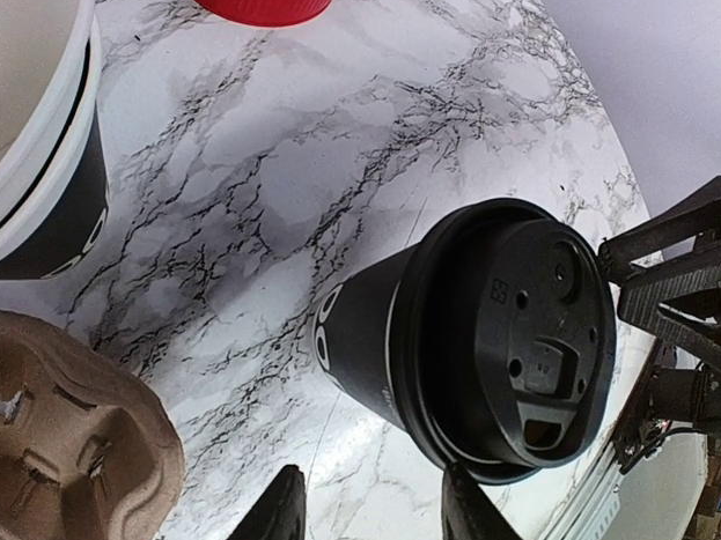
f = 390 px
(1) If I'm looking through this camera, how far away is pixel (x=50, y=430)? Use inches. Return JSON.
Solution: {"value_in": 5.0}
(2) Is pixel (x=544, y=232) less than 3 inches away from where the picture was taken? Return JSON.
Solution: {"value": false}
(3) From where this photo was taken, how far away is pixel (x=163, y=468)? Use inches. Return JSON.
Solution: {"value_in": 4.6}
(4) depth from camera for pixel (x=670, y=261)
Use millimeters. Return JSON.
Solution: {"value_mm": 104}
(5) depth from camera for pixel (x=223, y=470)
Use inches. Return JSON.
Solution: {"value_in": 6.4}
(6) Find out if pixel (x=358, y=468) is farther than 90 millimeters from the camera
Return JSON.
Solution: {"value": true}
